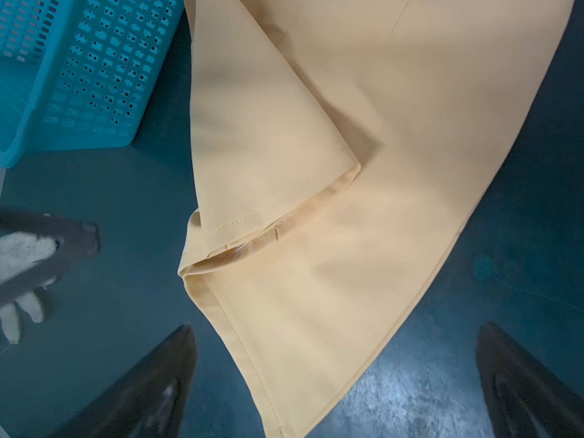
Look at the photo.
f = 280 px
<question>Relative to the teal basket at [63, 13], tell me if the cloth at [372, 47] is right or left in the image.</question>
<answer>right</answer>
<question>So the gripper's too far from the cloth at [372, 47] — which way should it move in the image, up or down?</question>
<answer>up</answer>
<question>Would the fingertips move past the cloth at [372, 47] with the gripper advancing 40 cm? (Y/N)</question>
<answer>Y</answer>
